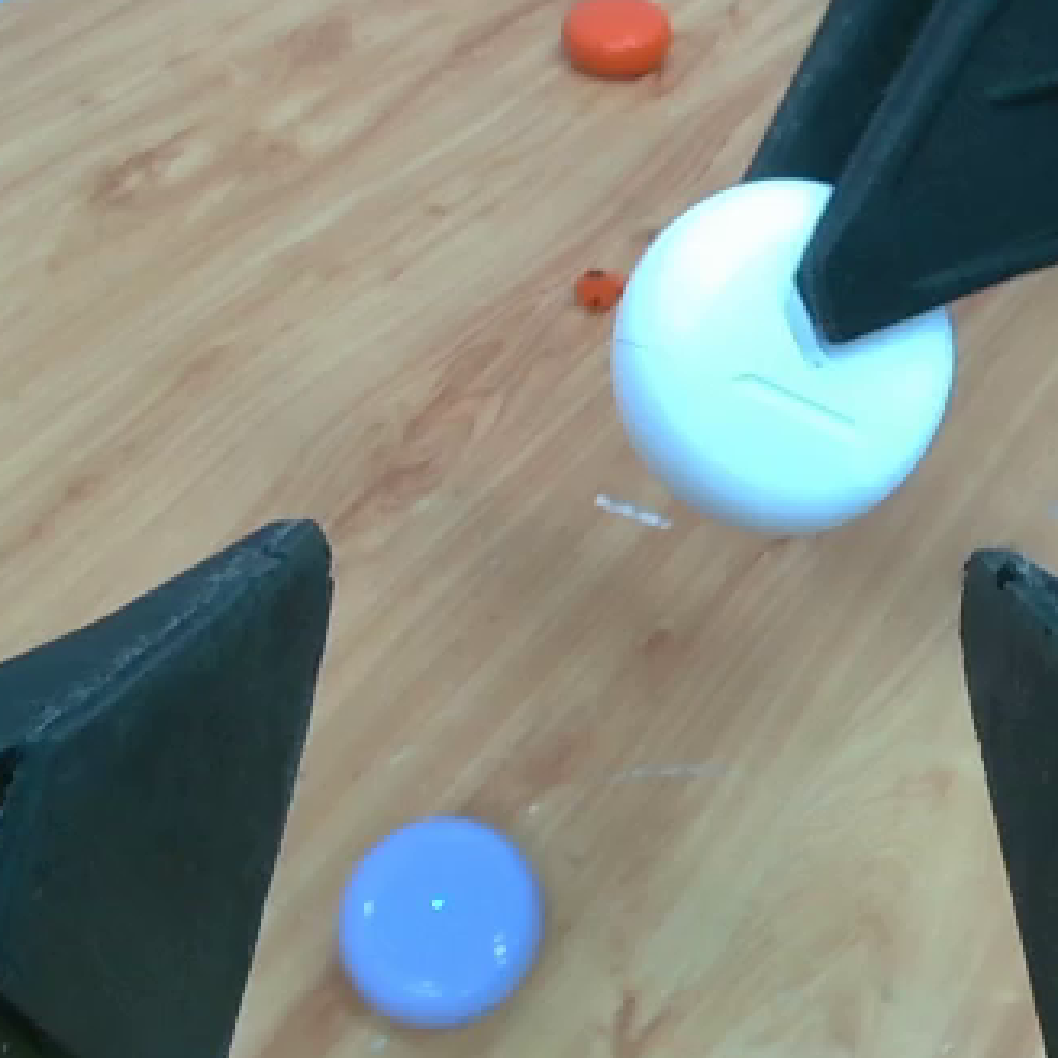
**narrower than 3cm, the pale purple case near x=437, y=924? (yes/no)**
No.

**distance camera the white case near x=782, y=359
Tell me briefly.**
Approximately 16.4cm.

